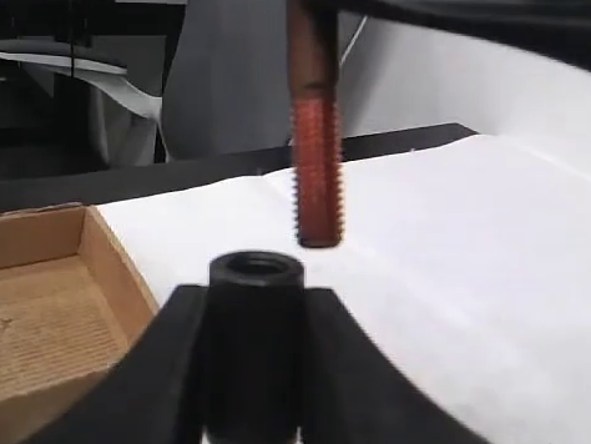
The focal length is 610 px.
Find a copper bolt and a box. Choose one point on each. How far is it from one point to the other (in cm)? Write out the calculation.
Copper bolt: pixel (318, 187), depth ~ 10.0 cm
Box: pixel (116, 270), depth ~ 39.6 cm
Offset across the image ~ 11.5 cm
Depth offset = 39.6 - 10.0 = 29.6 cm
Distance = sqrt(offset across the image**2 + depth offset**2) = sqrt(11.5**2 + 29.6**2) = 31.8 cm
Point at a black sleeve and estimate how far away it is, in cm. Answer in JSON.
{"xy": [253, 373], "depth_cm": 10.4}
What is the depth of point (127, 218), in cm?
51.1
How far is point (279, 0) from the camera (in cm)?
99.7
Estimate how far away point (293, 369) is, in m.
0.11
